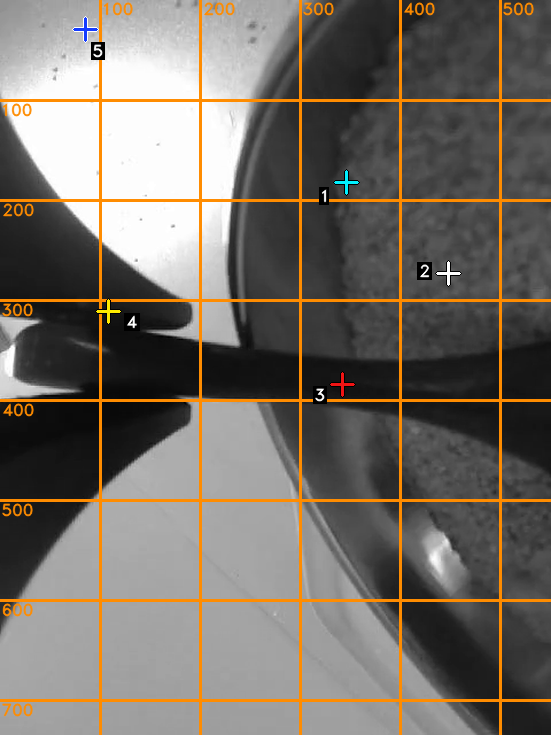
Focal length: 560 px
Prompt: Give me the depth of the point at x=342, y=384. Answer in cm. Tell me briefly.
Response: It's roughly 9.5 centimetres from the lens.

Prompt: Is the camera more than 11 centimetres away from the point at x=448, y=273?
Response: nope

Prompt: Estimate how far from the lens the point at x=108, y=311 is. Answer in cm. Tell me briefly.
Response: About 8.4 centimetres.

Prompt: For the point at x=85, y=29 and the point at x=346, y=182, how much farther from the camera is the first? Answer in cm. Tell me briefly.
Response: The gap is 14.6 centimetres.

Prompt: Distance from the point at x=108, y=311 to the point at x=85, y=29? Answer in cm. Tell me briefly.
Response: Somewhere around 20.1 centimetres.

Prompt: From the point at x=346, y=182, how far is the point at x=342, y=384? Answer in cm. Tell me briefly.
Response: Close to 3.2 centimetres.

